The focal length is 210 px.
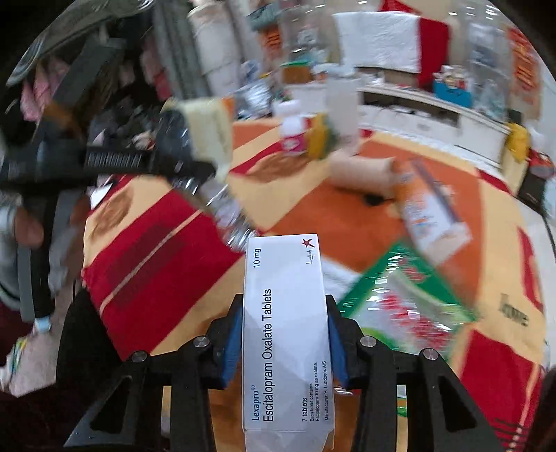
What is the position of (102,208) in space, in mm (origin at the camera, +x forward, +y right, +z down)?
(410, -458, -99)

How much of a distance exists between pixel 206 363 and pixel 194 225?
24.2cm

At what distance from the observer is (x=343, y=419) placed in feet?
0.353

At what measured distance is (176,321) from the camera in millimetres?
181

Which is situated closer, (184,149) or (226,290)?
(184,149)

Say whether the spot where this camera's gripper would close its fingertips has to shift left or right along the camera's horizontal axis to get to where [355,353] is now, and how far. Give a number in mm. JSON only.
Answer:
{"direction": "right", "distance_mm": 27}

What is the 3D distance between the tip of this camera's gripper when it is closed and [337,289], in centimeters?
5.3

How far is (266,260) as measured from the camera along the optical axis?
11.2 centimetres

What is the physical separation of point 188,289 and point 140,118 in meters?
3.365

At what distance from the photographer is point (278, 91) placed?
67.60 inches

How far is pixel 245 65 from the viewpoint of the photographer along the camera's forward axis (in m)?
1.654

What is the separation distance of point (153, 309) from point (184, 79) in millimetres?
2502

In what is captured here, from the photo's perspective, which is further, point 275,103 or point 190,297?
point 275,103

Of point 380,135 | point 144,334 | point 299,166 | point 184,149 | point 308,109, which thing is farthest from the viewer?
point 308,109

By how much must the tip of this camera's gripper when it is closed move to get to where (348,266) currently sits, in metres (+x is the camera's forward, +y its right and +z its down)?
(0.064, 0.063, -0.018)

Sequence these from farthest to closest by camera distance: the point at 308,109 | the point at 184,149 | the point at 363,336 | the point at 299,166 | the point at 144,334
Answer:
the point at 308,109 > the point at 299,166 > the point at 144,334 > the point at 184,149 > the point at 363,336

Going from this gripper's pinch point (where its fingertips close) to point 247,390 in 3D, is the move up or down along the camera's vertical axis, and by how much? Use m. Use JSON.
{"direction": "down", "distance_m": 0.025}

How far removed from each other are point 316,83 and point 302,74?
0.159 meters

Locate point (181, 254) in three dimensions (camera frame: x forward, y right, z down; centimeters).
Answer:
(24.3, -12.0, 0.9)

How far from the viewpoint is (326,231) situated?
0.228 m

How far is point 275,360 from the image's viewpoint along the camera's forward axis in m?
0.083

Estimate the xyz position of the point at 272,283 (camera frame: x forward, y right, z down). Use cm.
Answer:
(10.4, -0.3, 1.8)

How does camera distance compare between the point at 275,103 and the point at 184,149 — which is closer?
the point at 184,149

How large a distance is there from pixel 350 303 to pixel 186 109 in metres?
0.180

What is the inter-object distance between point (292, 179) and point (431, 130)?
1.524 meters

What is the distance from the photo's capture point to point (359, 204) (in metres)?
0.246

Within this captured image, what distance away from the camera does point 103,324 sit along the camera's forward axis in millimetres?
187
